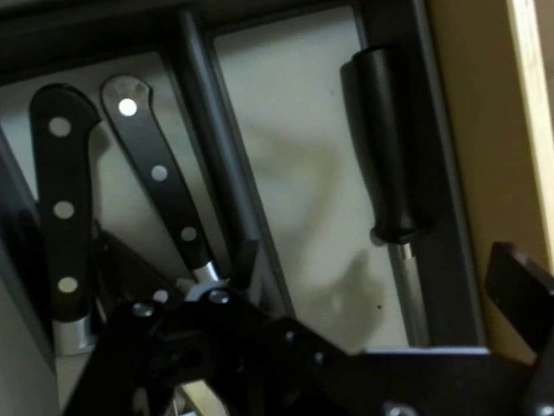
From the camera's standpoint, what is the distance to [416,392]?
0.08 m

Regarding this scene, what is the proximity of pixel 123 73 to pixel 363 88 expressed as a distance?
126mm

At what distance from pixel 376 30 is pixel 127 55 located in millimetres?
133

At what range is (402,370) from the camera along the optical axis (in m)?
0.09

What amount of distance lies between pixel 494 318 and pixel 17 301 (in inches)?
10.14

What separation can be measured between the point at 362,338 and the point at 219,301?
0.20 meters

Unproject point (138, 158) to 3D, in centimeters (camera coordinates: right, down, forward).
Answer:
(-6.7, -2.4, 20.8)

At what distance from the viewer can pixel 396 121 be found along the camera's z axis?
23.1cm

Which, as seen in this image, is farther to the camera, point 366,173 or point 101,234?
point 366,173

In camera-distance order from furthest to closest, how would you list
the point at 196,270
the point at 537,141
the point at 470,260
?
the point at 470,260 > the point at 196,270 > the point at 537,141

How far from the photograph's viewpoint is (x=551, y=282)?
0.12 m

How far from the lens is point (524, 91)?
0.17 meters

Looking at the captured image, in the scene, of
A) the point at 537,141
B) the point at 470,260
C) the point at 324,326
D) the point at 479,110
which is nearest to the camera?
the point at 537,141

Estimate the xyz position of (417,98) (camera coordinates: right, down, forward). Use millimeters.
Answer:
(76, -59, 225)

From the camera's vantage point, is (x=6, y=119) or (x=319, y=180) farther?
(x=319, y=180)

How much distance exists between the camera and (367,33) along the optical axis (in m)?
0.24

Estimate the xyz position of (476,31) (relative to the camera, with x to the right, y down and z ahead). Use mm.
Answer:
(89, -78, 185)

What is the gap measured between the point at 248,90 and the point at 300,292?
0.414 feet

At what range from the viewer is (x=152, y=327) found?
102 millimetres

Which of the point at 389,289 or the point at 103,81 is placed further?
the point at 389,289

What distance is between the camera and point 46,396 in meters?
0.24

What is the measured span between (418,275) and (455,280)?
26mm

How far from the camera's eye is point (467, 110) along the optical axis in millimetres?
208
